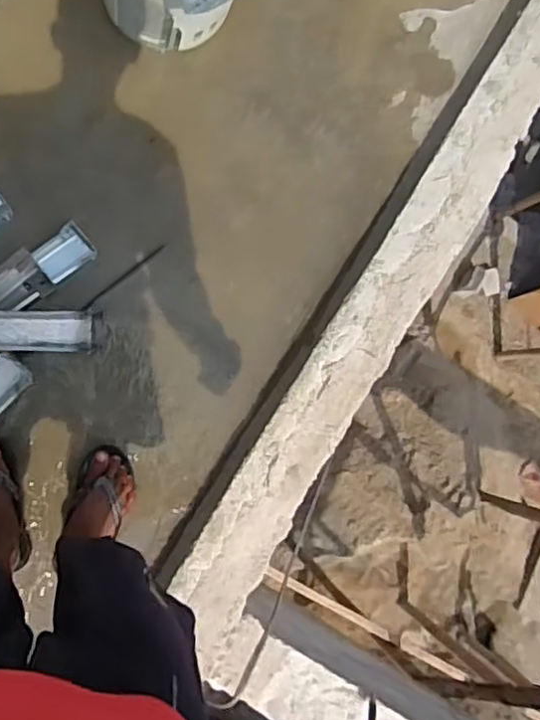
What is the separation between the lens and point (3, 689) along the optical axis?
0.49 metres

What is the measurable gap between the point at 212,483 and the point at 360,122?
0.79 m

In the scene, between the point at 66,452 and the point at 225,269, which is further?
the point at 225,269

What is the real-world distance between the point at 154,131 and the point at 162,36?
0.611ft

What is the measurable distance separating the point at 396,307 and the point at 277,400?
0.30 metres

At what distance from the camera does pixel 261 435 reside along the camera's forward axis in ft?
3.98

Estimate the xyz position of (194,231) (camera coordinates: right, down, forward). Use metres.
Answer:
(-0.161, -0.273, 1.300)

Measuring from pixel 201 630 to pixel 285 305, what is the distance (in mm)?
624

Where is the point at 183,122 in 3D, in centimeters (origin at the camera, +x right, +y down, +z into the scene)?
(-18.0, -49.3, 125.8)

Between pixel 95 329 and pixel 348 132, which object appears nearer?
pixel 95 329

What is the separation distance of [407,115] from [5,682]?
1.28 meters

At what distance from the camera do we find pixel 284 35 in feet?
4.34

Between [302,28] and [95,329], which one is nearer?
[95,329]

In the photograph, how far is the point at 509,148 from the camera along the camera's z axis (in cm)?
134.1

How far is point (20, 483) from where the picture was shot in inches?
45.85

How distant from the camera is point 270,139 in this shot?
4.220 ft

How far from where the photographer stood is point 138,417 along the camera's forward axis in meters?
1.23

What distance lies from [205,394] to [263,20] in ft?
2.65

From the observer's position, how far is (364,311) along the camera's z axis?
1.27 m

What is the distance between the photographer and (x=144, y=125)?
4.087 ft

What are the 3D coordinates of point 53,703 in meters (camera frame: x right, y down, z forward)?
(-0.166, 0.256, 0.492)
